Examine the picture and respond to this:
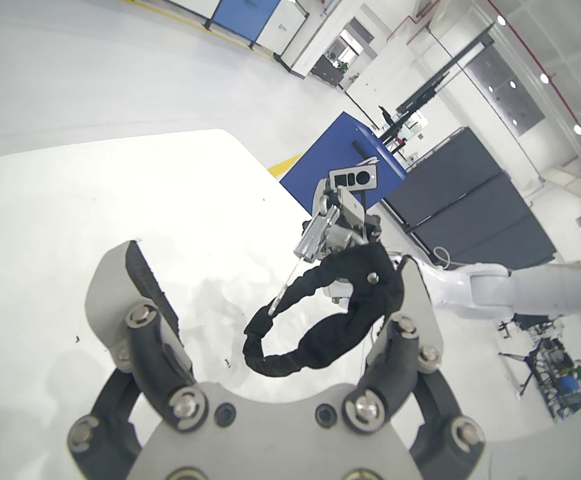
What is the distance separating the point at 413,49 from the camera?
5062 mm

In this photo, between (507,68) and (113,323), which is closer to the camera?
(113,323)

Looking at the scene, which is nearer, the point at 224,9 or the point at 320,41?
the point at 224,9

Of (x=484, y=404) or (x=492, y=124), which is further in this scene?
(x=492, y=124)

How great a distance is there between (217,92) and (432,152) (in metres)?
3.163

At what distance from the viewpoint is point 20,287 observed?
201 mm

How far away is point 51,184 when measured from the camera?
276 mm

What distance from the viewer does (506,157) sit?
4.811 meters

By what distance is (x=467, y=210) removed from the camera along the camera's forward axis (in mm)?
3709

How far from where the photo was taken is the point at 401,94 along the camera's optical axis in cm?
538.9

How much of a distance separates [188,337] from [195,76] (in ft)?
8.807

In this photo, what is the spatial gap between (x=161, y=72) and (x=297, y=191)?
1.693 m

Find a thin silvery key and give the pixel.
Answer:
(286, 285)

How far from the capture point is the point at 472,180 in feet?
11.622

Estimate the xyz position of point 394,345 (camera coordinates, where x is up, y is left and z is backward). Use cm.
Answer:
(-3.5, -3.5, -7.9)

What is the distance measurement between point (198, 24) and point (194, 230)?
14.255 ft

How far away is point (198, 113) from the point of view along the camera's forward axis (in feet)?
6.183

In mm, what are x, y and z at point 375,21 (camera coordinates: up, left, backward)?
(4803, -1879, -5138)
